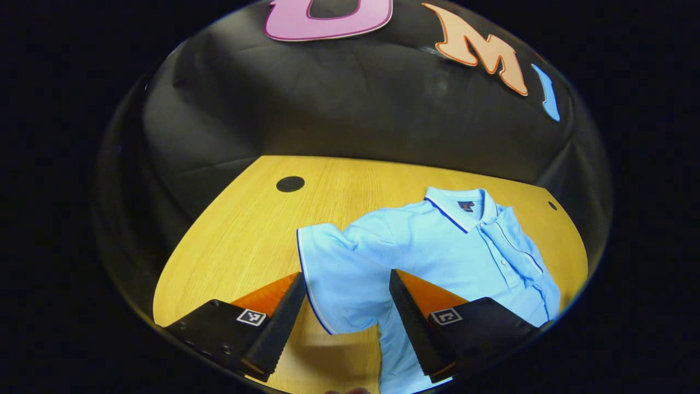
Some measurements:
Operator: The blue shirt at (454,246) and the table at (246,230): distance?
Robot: 10.6 inches
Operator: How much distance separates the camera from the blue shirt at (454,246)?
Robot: 7.8 inches
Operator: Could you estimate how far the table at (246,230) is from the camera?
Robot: 7.4 inches
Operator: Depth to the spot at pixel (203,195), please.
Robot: 15.5 inches
